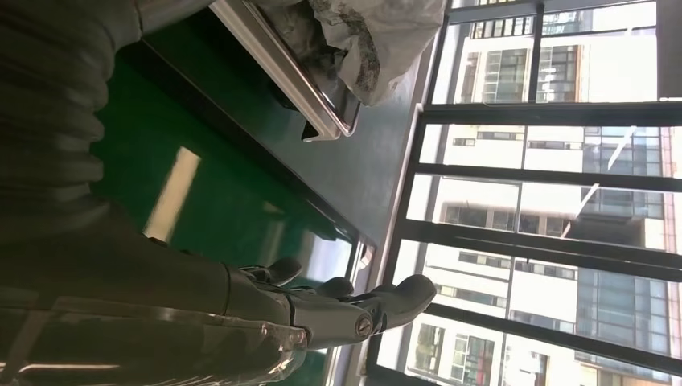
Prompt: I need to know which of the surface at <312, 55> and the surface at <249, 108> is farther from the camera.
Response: The surface at <249, 108>.

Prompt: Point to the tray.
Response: <281, 76>

